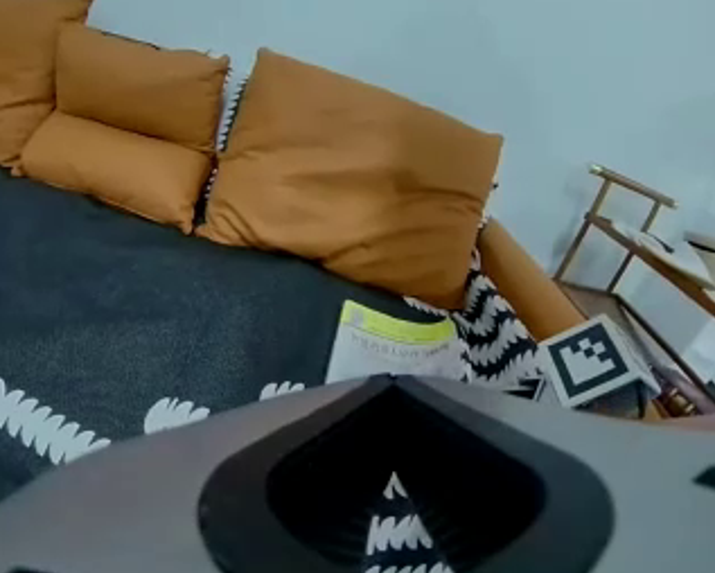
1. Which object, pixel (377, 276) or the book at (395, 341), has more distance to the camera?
pixel (377, 276)
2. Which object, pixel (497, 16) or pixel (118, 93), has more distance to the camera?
pixel (497, 16)
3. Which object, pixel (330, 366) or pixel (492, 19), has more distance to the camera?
pixel (492, 19)
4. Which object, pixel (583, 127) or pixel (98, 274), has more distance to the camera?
pixel (583, 127)
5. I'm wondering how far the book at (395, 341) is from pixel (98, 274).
44.6 cm
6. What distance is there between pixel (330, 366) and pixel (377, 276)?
22.4 cm
